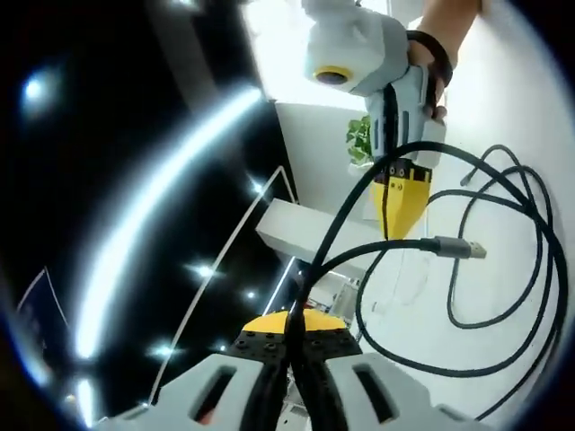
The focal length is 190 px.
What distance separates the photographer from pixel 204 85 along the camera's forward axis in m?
1.678

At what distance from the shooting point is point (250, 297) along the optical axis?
4.030 m

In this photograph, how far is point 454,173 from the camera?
21.8cm

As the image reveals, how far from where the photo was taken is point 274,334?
7.4cm

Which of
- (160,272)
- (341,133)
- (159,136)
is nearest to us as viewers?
(159,136)

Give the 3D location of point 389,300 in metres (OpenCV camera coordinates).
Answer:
(0.239, 0.205, 0.401)

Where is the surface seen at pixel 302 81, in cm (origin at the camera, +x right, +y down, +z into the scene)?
(10.7, -186.7, 207.9)

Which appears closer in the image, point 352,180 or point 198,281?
point 198,281

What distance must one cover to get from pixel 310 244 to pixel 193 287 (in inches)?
80.14

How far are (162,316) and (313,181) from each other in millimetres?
3706

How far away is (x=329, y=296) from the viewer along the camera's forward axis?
5.167 metres

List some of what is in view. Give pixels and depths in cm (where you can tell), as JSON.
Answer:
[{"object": "white table", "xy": [503, 269]}, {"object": "potted plant", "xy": [359, 138], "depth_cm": 80.5}]

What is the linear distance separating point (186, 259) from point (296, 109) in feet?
9.031

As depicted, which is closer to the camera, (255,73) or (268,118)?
(255,73)

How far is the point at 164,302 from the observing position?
2.125 m

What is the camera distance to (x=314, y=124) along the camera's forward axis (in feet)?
8.625

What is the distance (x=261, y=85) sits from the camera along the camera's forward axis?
239.4 cm

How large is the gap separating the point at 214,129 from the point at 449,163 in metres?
2.528
